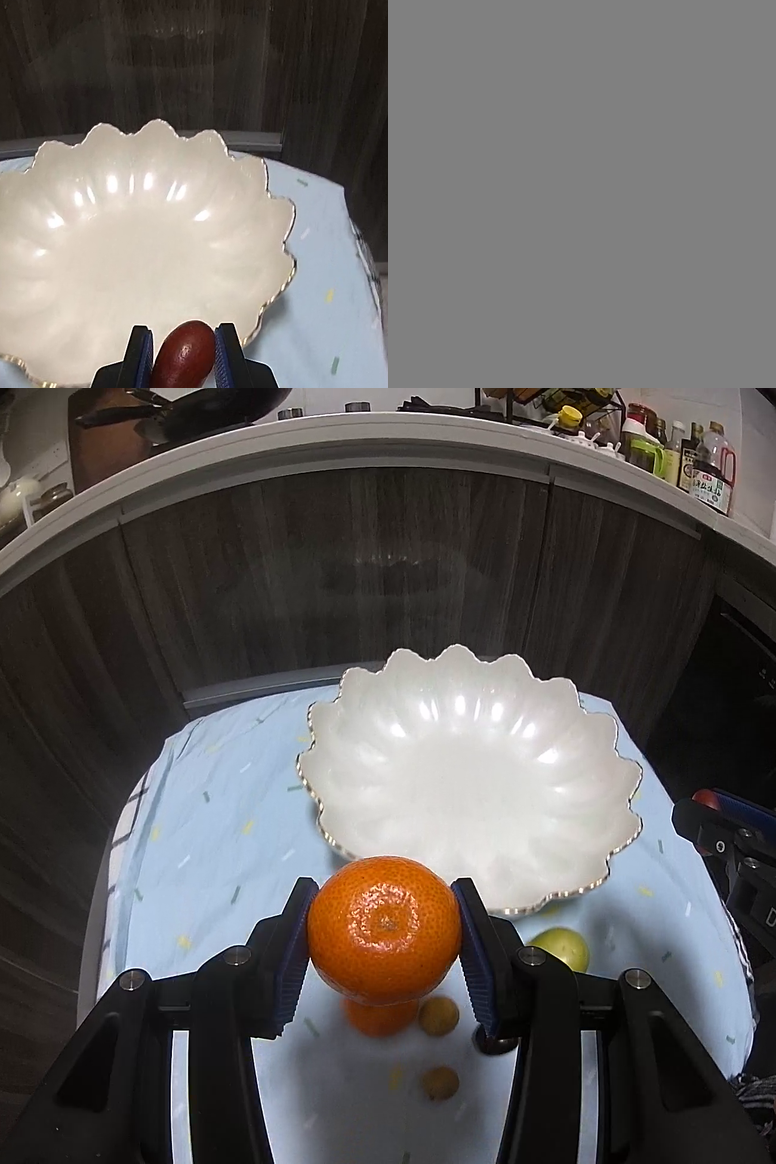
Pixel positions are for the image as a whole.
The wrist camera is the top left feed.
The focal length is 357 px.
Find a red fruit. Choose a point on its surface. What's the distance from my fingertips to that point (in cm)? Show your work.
Where the fingertips would meet: pixel (184, 340), depth ≈ 12.9 cm
Red fruit: pixel (181, 367), depth ≈ 10.5 cm
Ahead = object depth − fingertip depth = 10.5 − 12.9 = -2.4 cm
Right of the fingertips ≈ -0.1 cm
Down from the fingertips ≈ 0.2 cm
Total distance = √(ahead² + right² + down²) = √((-2.4)² + (-0.1)² + 0.2²) = 2.4 cm
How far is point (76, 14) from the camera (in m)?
0.413
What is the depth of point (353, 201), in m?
0.651
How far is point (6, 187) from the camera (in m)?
0.320
